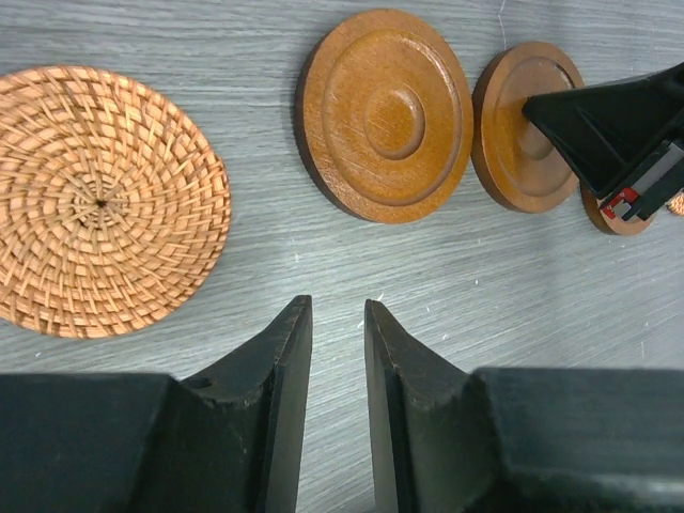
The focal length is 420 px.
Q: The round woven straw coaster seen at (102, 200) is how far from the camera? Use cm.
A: The depth is 16.7 centimetres.
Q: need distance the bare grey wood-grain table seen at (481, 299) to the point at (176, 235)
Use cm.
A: Roughly 19.8 centimetres.
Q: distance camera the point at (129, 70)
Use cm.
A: Roughly 17.0 centimetres from the viewpoint.
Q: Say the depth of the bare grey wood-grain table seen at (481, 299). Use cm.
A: Close to 28.3 centimetres.
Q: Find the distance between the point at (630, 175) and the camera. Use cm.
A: The point at (630, 175) sits about 21.1 centimetres away.
